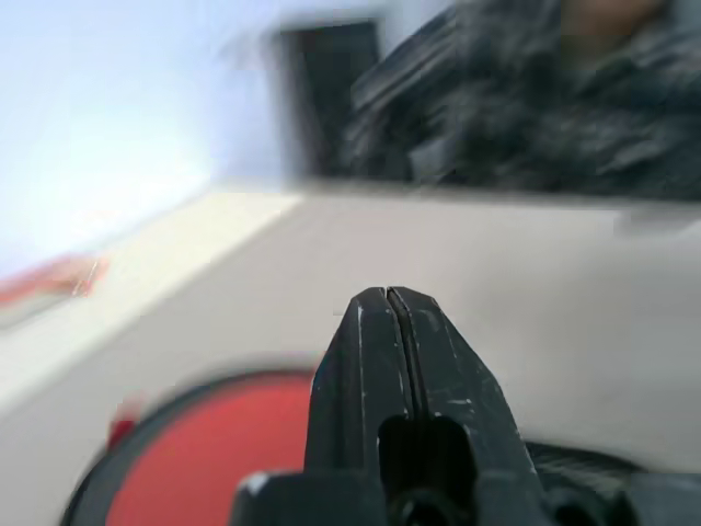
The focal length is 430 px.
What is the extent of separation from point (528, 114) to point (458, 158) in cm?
14.4

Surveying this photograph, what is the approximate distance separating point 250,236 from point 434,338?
513 millimetres

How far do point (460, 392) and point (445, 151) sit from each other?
80.6cm

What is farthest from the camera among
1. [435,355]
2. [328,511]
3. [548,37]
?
[548,37]

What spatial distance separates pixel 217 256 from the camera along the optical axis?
20.59 inches

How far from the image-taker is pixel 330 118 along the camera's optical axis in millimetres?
841

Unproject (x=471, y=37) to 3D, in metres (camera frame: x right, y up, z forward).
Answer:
(0.216, 0.407, 0.766)

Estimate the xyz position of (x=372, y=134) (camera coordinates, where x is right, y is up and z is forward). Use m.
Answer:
(0.042, 0.250, 0.824)

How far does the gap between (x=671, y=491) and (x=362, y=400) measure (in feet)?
0.134

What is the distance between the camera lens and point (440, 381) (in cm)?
6.6

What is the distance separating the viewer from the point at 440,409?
0.202 ft

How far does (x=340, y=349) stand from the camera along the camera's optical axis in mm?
75

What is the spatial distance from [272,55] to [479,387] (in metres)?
0.877

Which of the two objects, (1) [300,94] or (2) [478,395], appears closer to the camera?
(2) [478,395]

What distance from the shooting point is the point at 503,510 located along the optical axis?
0.175 ft

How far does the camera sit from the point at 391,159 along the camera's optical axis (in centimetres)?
83.5

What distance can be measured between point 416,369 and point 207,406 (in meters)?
0.231

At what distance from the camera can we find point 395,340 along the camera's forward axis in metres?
0.073

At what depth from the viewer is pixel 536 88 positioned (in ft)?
2.519

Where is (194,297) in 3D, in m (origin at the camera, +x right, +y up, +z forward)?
(-0.162, -0.034, 0.448)

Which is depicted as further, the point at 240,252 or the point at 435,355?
the point at 240,252

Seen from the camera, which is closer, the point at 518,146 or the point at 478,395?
the point at 478,395

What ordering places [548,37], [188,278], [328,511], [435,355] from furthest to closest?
[548,37], [188,278], [435,355], [328,511]
